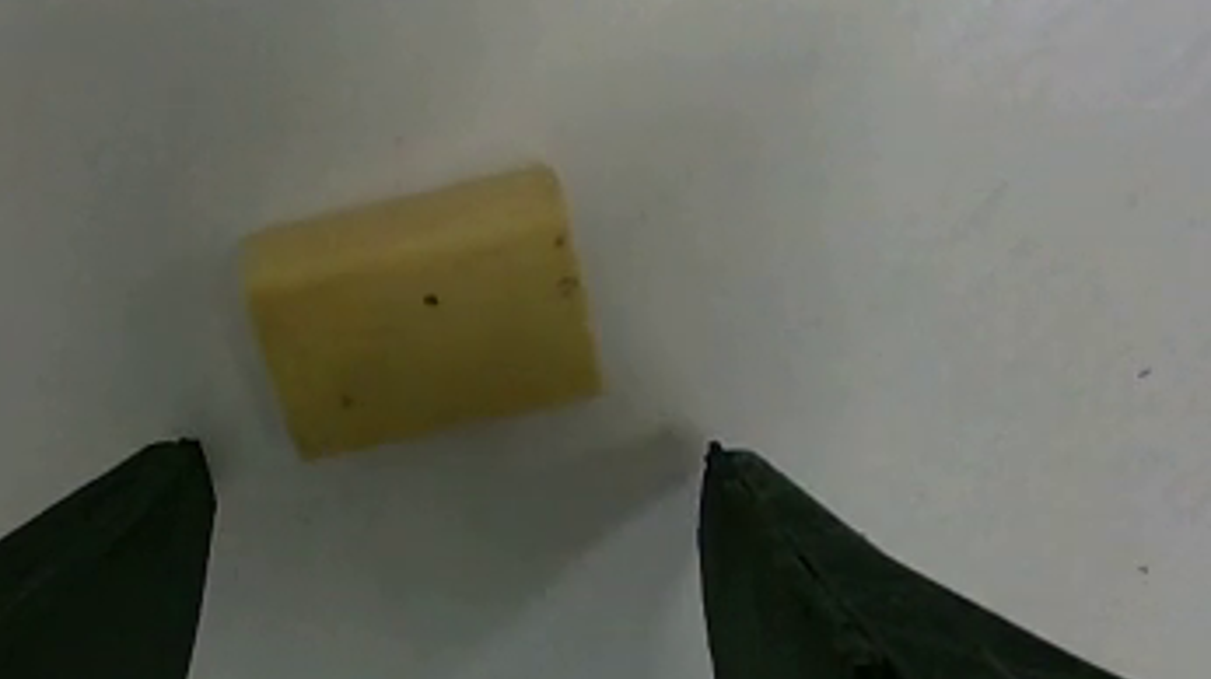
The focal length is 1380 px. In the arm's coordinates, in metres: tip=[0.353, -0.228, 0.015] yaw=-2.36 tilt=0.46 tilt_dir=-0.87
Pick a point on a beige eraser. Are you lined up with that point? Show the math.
Beige eraser: pixel (414, 313)
Spot straight below the gripper: (440, 456)
Gap right in the picture ~ -0.003 m
Gap up in the picture ~ 0.023 m
Picture right, in the arm's axes = (cos(yaw), sin(yaw)) = (cos(-2.36), sin(-2.36)) = (-0.710, -0.704)
Picture up, in the arm's axes = (-sin(yaw), cos(yaw)) = (0.704, -0.710)
Move = gap right * picture right + gap up * picture up = -0.003 * (-0.710, -0.704) + 0.023 * (0.704, -0.710) = (0.018, -0.014) m
New position = tip + move = (0.353, -0.228) + (0.018, -0.014) = (0.371, -0.242) m
Length of the move = sqrt(0.018**2 + (-0.014)**2) = 0.023 m
Lined up (within 0.02 m)? 0.023 >= 0.02, so no
